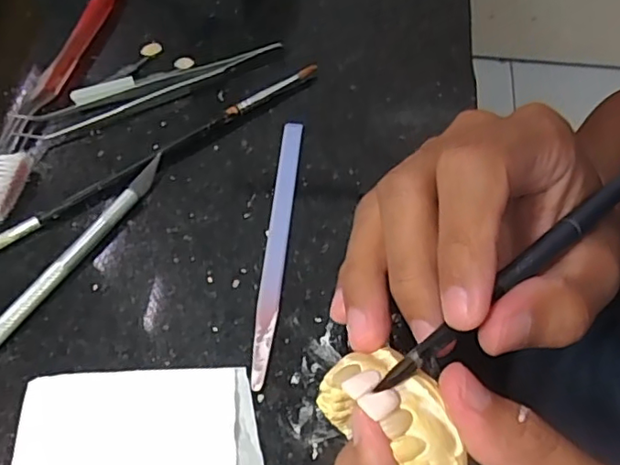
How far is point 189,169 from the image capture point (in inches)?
11.52

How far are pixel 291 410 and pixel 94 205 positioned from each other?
13.8 centimetres

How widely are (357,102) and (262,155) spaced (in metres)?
0.062

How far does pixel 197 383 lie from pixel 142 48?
0.194 meters

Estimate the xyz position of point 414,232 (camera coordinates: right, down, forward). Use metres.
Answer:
(0.031, 0.000, 0.171)

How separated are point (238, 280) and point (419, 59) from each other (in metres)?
0.165

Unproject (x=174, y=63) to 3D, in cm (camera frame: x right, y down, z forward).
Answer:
(-7.4, -9.2, 32.0)

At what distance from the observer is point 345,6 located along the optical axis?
352 millimetres

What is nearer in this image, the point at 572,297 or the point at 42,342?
the point at 572,297

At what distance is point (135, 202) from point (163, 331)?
67 mm

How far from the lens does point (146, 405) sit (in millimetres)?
230

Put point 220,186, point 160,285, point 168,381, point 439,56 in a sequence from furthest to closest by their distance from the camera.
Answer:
1. point 439,56
2. point 220,186
3. point 160,285
4. point 168,381

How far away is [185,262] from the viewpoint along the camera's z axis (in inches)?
10.49

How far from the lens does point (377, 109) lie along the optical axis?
311 mm

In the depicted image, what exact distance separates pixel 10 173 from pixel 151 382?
12.7cm

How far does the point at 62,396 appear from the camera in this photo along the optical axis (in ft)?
0.755

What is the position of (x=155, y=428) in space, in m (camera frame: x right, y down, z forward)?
(-0.061, 0.077, 0.226)

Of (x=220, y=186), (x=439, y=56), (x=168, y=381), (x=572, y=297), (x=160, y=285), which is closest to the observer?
(x=572, y=297)

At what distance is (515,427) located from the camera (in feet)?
0.492

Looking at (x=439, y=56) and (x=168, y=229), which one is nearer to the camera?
(x=168, y=229)

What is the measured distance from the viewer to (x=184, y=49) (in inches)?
12.92

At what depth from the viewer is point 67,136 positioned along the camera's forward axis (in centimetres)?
30.1
